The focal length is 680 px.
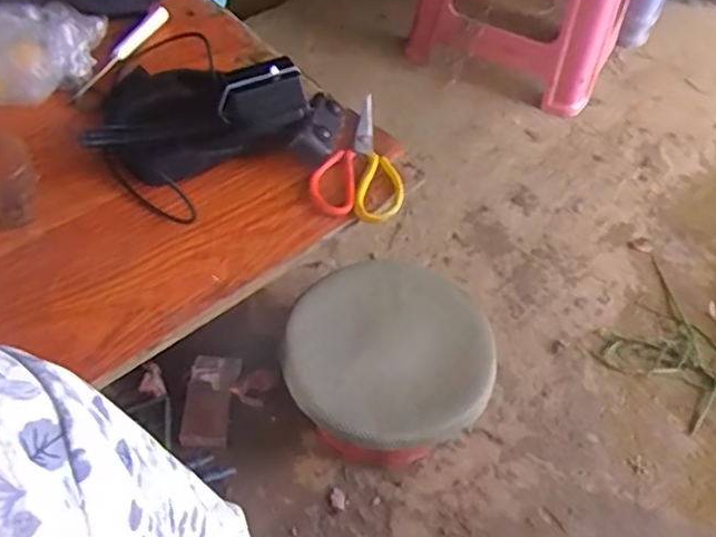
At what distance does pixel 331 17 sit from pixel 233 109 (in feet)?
2.550

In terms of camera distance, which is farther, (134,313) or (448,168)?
(448,168)

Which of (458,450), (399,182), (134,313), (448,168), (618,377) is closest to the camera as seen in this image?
(134,313)

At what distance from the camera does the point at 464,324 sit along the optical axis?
788mm

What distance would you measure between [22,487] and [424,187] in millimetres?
1003

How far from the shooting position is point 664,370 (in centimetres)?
93.4

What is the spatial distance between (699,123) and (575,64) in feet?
0.874

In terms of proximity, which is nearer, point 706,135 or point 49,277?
point 49,277

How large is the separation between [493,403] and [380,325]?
21.6 centimetres

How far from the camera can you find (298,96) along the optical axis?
2.372 feet

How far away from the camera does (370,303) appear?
804 millimetres

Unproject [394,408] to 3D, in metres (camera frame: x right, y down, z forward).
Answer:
(0.038, 0.147, 0.712)

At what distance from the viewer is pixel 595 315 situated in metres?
0.997

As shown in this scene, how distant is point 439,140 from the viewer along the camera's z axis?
1.188m

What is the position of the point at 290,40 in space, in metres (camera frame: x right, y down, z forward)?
(-0.132, -0.442, 1.320)

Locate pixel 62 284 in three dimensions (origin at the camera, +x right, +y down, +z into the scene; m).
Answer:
(-0.281, 0.015, 0.637)

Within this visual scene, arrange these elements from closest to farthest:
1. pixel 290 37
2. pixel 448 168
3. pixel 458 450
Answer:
pixel 458 450 → pixel 448 168 → pixel 290 37

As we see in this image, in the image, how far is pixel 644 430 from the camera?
34.72 inches

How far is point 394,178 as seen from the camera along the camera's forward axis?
766 millimetres

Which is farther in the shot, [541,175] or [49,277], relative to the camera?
[541,175]

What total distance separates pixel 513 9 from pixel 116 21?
93.8 centimetres

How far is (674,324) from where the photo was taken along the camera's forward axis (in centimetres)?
98.9

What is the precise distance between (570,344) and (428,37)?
0.659m
